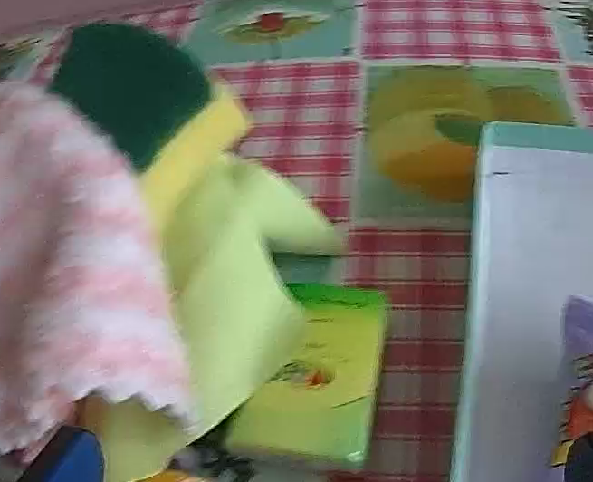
Question: What's the length of the vector from the surface at (296, 267) to the surface at (570, 368)? Report lengths in inches.
Answer: about 4.7 inches

Question: How far off is the surface at (296, 267) from whoever took this picture? Report lengths in inches.
Answer: about 9.2 inches

Question: What's the distance from my viewpoint to the surface at (411, 233)? Report lengths in inches.
Answer: about 9.3 inches

Question: Looking at this photo, would you say the surface at (333, 319) is nearer to the camera than the surface at (428, 158)?
Answer: yes

Question: How far into the scene is the surface at (570, 368), counting from the camera? Report lengths in inches.
Answer: about 6.4 inches

Question: Depth reading at the surface at (274, 470)? Report lengths in inches.
Answer: about 7.2 inches

Question: I'd like to know the distance between the surface at (411, 233) and the surface at (333, 319). Report lengths in inches.
Answer: about 2.6 inches

Question: Estimate the camera's range to the surface at (572, 374). Report lengths in inches.
Answer: about 6.3 inches

